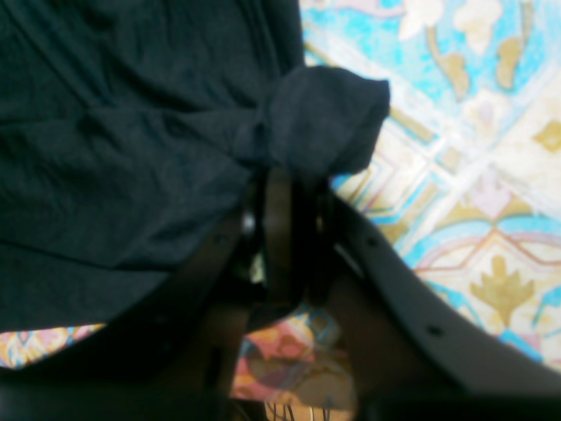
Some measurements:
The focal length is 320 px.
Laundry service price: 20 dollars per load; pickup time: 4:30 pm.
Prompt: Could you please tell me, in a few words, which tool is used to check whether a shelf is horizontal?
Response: A spirit level

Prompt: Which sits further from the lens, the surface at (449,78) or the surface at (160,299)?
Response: It's the surface at (449,78).

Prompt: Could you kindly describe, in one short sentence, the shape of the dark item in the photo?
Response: It has an irregular, crumpled shape with folds and a bunched-up part near the middle.

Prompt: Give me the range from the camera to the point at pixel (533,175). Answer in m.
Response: It's 0.092 m away.

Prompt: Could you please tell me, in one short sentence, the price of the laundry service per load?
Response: The laundry service costs 20 dollars per load.

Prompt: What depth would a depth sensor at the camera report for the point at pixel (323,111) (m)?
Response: Its depth is about 0.105 m.

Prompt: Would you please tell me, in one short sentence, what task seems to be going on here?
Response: The gripper seems to be handling or folding a piece of fabric.

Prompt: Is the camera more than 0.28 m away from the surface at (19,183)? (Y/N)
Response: N

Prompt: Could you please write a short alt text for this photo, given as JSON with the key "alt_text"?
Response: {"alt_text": "A close view of dark, crumpled fabric lying on a colourful patterned surface, with blurry dark gripper fingers in front."}

